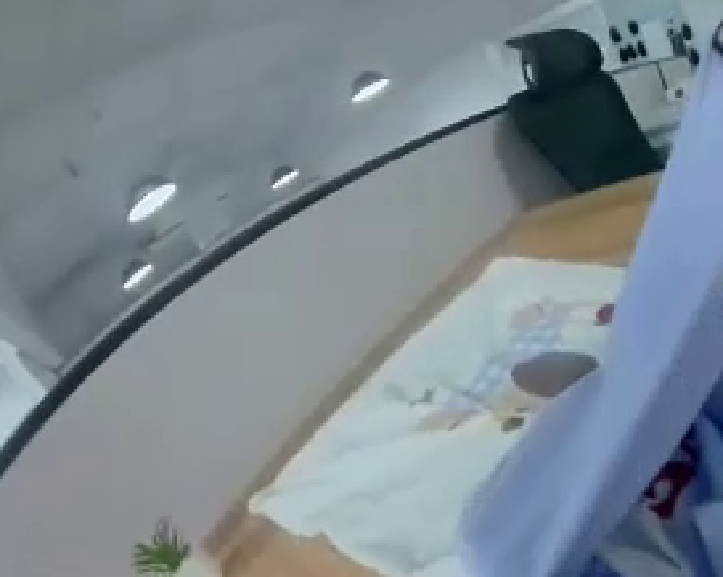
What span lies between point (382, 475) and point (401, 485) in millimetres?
33

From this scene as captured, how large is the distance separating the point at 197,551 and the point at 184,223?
6.515 metres

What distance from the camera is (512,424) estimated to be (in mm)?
266

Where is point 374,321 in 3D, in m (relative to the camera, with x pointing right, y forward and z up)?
(0.021, 0.679, -0.053)

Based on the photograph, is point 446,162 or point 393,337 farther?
point 446,162

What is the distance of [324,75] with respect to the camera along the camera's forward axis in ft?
20.013

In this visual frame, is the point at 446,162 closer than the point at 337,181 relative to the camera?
No

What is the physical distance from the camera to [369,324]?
2.204ft

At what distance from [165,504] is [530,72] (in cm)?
113.0

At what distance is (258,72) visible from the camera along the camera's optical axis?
5384mm

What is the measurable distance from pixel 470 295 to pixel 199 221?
6455 millimetres

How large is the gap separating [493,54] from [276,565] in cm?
626.5

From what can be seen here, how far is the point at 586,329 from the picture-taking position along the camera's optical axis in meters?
0.315

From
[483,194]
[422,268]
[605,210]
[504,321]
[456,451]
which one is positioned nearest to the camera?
[456,451]

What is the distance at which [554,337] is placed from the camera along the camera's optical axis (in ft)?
1.109

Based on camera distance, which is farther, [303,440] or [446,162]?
[446,162]

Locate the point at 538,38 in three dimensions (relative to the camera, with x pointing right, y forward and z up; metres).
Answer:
(0.393, 0.960, 0.681)

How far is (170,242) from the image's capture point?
6.168 m

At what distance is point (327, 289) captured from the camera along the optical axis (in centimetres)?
64.7

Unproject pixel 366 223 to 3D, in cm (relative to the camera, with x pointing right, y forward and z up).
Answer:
(0.7, 70.8, 10.7)

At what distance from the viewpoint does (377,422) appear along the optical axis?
0.423 metres

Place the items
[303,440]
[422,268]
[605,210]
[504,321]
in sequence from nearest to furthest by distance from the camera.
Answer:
[504,321] → [303,440] → [605,210] → [422,268]

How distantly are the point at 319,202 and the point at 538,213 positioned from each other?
0.471m
